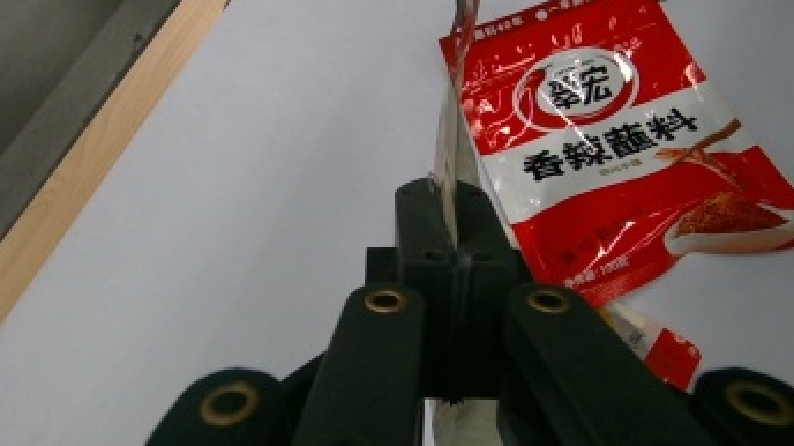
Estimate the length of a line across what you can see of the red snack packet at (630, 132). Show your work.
Physical size ≈ 15.5 cm
Endpoints: (490, 177), (723, 104)
Apparent size = √((723 − 490)² + (177 − 104)²) = 244 px
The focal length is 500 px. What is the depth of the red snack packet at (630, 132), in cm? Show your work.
Depth = focal length × physical size ÷ apparent size = 500 × 15.5 ÷ 244 = 31.8 cm
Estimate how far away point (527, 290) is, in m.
0.077
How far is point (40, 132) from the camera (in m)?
1.419
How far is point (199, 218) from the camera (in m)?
0.386
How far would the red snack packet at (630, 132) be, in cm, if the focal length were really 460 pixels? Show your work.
Depth = focal length × physical size ÷ apparent size = 460 × 15.5 ÷ 244 = 29.2 cm
